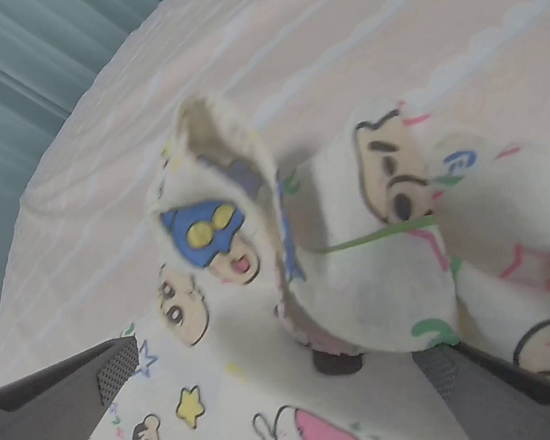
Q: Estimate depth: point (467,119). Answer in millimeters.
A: It's 108 mm away.
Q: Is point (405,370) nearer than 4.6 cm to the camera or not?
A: no
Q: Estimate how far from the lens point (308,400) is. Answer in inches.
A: I'd estimate 4.2 in.
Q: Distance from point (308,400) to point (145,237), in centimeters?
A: Somewhere around 17.6 cm.
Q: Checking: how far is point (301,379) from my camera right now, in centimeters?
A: Point (301,379) sits about 11.1 cm away.
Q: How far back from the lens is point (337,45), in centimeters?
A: Around 17.1 cm.
